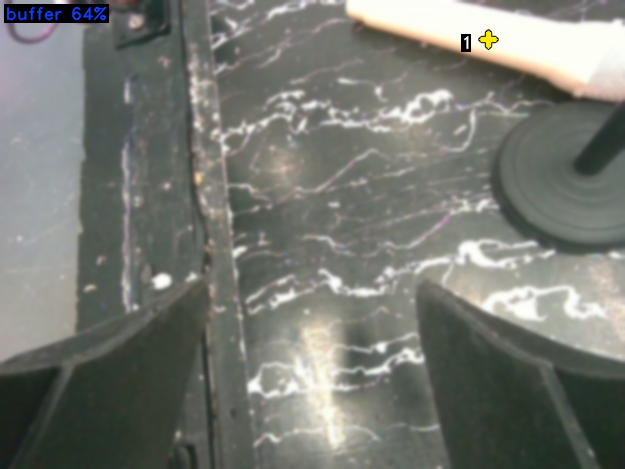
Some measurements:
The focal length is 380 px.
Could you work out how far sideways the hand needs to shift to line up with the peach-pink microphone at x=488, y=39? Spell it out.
Right five inches.

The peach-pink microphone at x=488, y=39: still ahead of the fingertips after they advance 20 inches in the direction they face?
No.

